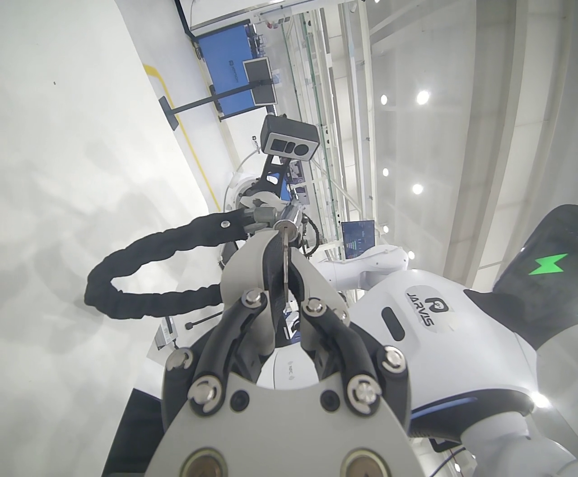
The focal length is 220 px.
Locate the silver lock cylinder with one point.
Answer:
[286,224]

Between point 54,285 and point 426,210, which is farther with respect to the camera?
point 426,210

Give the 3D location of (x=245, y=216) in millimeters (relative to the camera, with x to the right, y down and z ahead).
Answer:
(-35, -27, 202)

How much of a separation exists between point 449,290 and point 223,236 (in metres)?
0.416

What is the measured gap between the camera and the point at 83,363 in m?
0.226

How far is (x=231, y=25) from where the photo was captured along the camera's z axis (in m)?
3.055

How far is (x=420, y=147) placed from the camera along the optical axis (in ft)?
12.956

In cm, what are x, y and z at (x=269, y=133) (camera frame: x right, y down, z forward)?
(-1.6, -12.9, 24.4)

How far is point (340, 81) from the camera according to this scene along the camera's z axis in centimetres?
446.5

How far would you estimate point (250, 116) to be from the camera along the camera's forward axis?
3769mm

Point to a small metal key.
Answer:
(286,265)

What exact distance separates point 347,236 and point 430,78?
3.437 metres

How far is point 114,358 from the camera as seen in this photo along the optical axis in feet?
0.871

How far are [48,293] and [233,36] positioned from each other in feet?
14.393

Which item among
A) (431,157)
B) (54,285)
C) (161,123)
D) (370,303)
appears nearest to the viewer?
(54,285)

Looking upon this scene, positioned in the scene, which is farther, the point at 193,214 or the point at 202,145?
the point at 202,145

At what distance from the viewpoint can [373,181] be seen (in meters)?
5.207

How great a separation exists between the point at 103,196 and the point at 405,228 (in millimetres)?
5682

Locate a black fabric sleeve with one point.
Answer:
[134, 265]

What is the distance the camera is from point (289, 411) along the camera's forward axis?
55 millimetres
